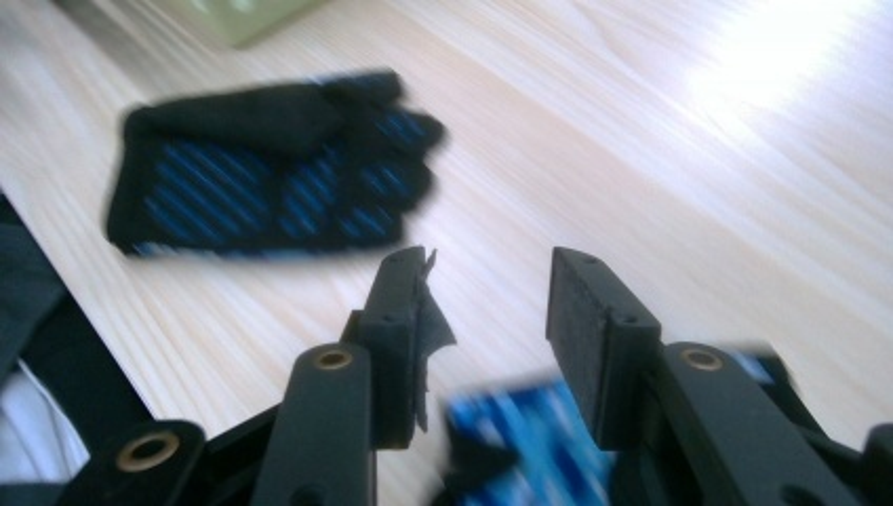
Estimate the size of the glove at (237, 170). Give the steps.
Physical size ≈ 11.7 cm
Edge pixels: (116, 181), (425, 155)
Size in pixels = √((425 − 116)² + (181 − 155)²) = 310 px
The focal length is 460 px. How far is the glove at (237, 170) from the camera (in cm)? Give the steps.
Distance = focal length × physical size ÷ size in pixels = 460 × 11.7 ÷ 310 = 17.4 cm
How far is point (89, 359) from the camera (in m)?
0.24
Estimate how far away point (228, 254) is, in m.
0.16
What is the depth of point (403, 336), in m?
0.07
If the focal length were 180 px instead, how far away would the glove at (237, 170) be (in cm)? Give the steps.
Distance = focal length × physical size ÷ size in pixels = 180 × 11.7 ÷ 310 = 6.8 cm
